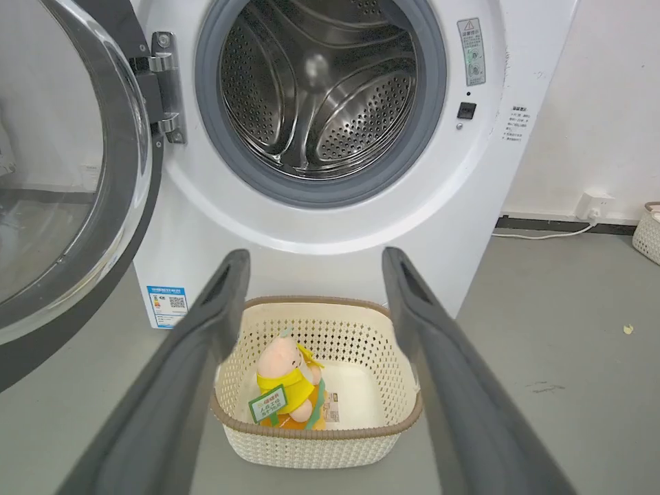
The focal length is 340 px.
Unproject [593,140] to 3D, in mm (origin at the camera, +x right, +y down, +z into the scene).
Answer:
(815, -332, 1022)

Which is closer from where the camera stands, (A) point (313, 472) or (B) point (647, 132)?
(A) point (313, 472)

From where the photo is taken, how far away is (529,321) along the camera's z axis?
81.9 centimetres

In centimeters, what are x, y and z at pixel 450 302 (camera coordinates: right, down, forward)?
(22.6, 10.4, 64.2)

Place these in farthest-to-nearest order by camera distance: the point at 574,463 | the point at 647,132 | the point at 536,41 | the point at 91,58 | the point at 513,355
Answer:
1. the point at 647,132
2. the point at 513,355
3. the point at 574,463
4. the point at 536,41
5. the point at 91,58

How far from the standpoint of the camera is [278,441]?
0.417m

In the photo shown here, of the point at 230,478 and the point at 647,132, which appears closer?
the point at 230,478

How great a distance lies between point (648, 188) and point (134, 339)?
1600 mm

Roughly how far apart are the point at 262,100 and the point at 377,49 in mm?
280

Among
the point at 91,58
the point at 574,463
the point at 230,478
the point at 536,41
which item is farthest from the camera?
the point at 574,463

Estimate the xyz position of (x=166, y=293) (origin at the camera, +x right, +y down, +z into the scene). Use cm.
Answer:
(-30.3, 8.6, 60.9)

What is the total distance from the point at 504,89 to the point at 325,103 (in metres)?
0.448

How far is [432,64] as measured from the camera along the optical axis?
1.403ft

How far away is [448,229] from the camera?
0.551 meters

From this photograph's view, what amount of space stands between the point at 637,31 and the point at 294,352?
3.930 ft

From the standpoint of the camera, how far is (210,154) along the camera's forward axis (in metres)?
0.488

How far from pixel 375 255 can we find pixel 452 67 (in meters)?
0.299

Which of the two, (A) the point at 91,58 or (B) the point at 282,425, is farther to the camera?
(B) the point at 282,425

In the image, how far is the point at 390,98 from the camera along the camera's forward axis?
0.760 m

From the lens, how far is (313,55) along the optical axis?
2.365ft

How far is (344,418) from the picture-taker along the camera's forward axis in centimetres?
56.9

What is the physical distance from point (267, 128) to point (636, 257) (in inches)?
49.20

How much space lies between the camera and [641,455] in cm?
56.4
